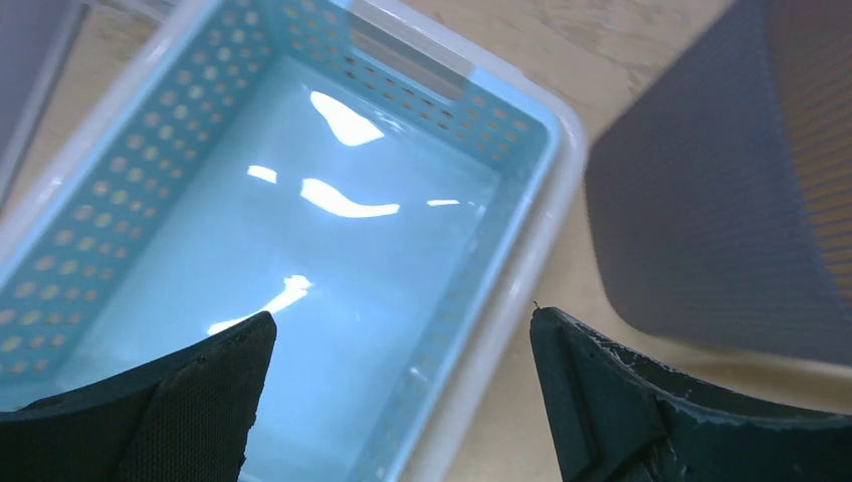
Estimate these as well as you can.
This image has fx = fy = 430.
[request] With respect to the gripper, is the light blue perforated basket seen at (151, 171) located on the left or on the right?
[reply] left
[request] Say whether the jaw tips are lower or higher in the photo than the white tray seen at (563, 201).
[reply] lower
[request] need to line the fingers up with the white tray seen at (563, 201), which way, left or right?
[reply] right
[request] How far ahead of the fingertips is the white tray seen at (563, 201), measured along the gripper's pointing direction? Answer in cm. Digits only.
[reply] 12.1
